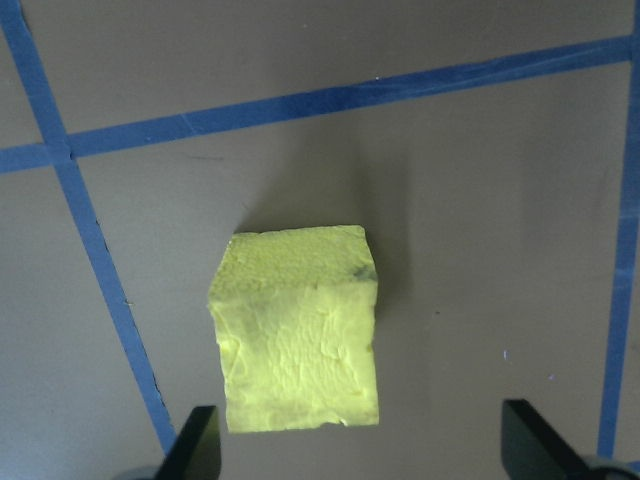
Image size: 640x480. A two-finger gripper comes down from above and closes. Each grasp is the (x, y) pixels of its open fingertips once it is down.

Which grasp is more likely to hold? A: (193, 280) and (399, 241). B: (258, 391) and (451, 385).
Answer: A

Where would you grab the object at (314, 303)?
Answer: [[206, 321], [392, 311]]

